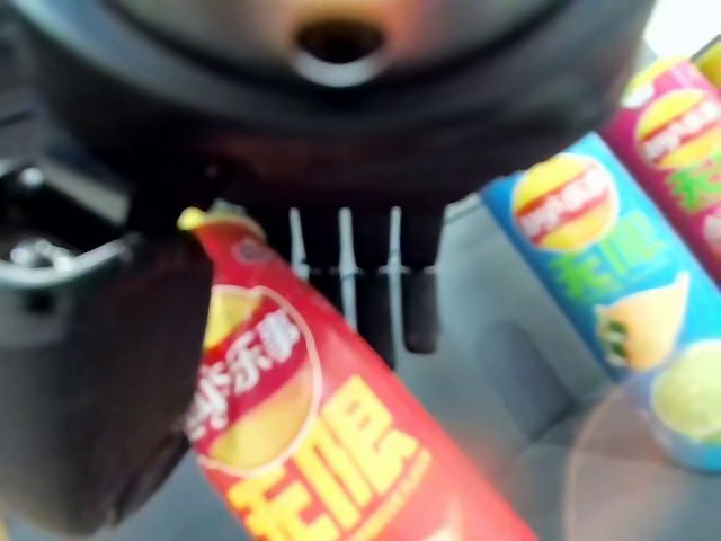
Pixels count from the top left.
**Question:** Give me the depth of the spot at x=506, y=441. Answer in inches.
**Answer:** 10.4 inches

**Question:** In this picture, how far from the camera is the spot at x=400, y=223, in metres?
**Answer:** 0.125 metres

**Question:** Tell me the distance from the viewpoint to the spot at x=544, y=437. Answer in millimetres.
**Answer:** 261 millimetres

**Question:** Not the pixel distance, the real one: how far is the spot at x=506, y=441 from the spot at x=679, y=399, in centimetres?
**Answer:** 13.1 centimetres

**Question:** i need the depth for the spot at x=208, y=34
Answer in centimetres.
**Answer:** 4.2 centimetres

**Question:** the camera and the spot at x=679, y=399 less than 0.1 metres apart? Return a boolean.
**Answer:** false

